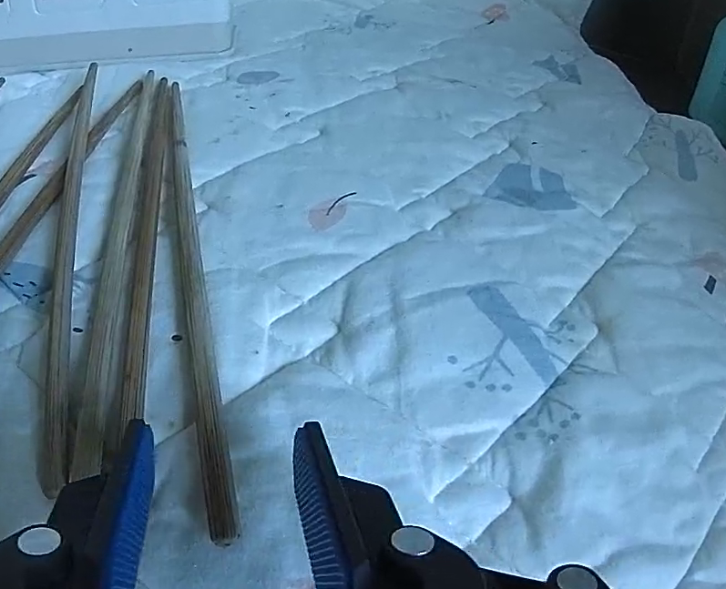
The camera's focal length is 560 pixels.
Need the closer of the spot at (602,451) and the quilted white cloth at (495,243) to the camera.
the spot at (602,451)
Estimate how far from the lens the spot at (638,181) is.
about 0.269 metres
Need the farther of the spot at (557,17) and the spot at (64,37) from the camera.
the spot at (557,17)
